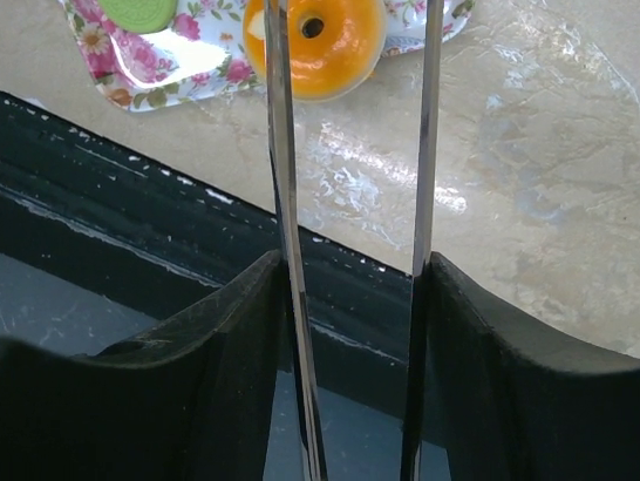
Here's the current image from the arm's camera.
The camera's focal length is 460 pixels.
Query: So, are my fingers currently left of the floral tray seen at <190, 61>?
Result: nope
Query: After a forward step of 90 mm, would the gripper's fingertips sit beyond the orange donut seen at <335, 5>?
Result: nope
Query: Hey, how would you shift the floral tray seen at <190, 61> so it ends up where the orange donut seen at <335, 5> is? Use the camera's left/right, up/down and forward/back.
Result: right by 85 mm, up by 10 mm, back by 50 mm
